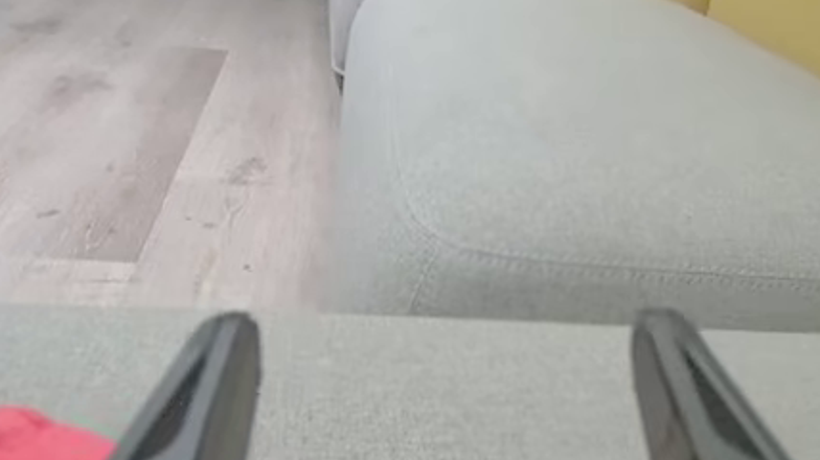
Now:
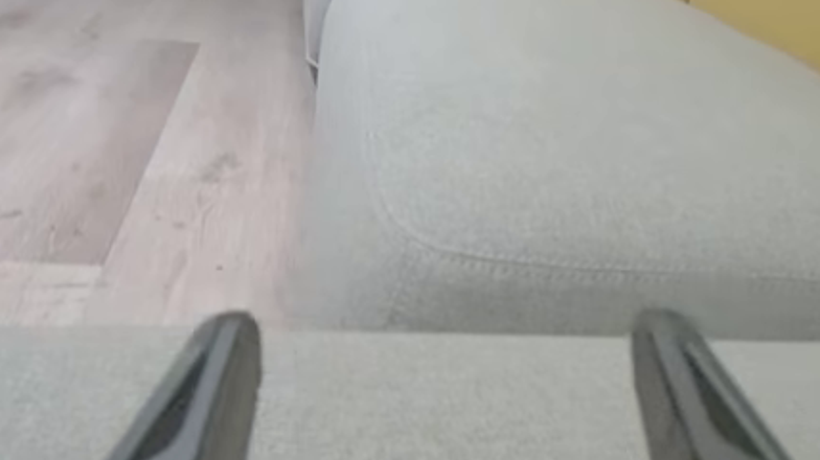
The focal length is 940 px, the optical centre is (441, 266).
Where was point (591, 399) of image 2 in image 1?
[591, 373]
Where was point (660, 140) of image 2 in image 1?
[668, 147]
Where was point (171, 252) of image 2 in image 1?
[201, 250]
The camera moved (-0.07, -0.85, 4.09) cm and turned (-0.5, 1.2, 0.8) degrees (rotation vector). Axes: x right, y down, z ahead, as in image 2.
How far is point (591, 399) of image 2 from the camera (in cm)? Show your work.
Match in image 1: (591, 373)
Lens distortion: small
With the camera's turn undone = (591, 373) rotated by (0.5, -1.2, -0.8) degrees = (572, 362)
Shift in y = 362 - 399 = -37 px
Pixels from centre = 362 - 266 = 96 px
Depth = (focal length * move down - pixels from centre * move ahead) / shift = (940 * (-0.85) - 96 * 4.09) / (-37) = (-799 - 392.64) / (-37) = -1191.64 / (-37) = 32.2 cm
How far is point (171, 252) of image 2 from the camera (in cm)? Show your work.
Match in image 1: (201, 250)
Lens distortion: small
With the camera's turn undone = (201, 250) rotated by (0.5, -1.2, -0.8) degrees = (180, 245)
Shift in x = 180 - 171 = 9 px, too small to triangulate
Estimated depth ≈ 121.1 cm
